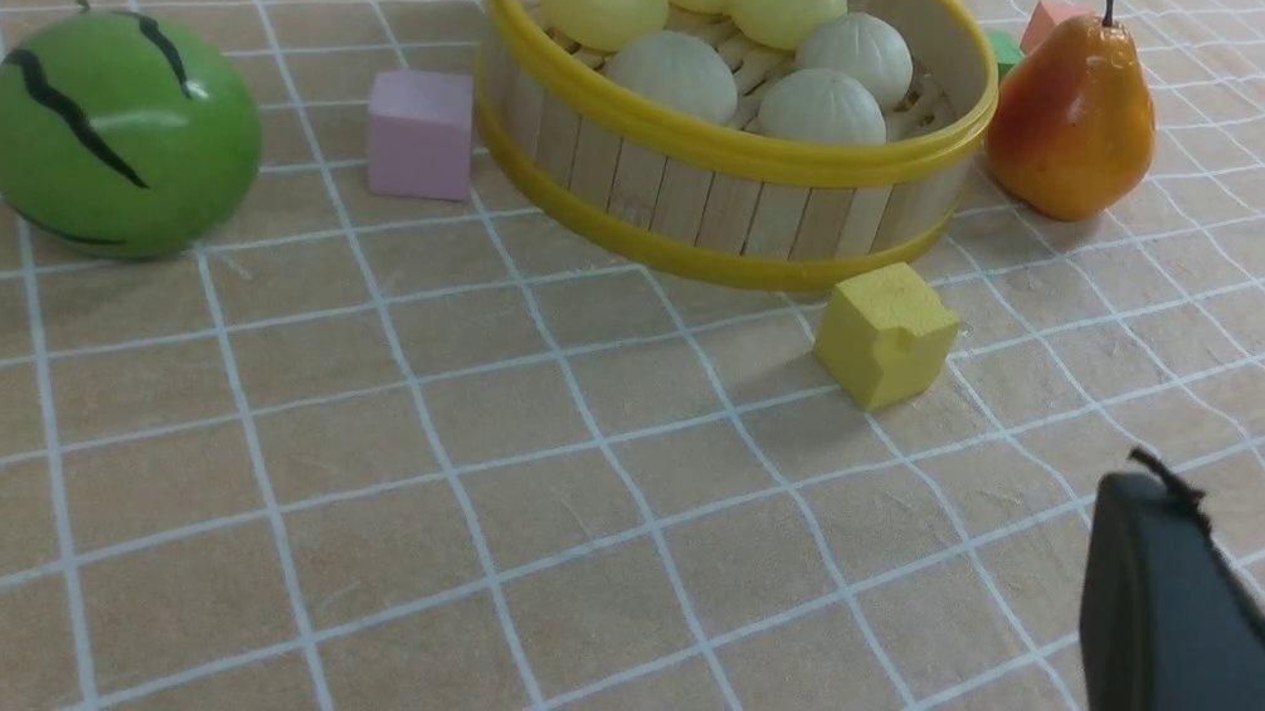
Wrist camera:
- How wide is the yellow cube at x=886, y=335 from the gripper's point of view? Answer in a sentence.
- Edge to edge, the yellow cube at x=886, y=335 spans 48 millimeters.
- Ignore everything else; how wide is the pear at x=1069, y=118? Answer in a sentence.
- To grasp the pear at x=1069, y=118, the gripper must open about 81 millimeters.
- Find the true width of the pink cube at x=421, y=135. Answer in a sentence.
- Edge to edge, the pink cube at x=421, y=135 spans 36 millimeters.
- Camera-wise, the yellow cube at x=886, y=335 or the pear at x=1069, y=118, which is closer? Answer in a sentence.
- Looking at the yellow cube at x=886, y=335 and the pear at x=1069, y=118, what sits nearer the lens is the yellow cube.
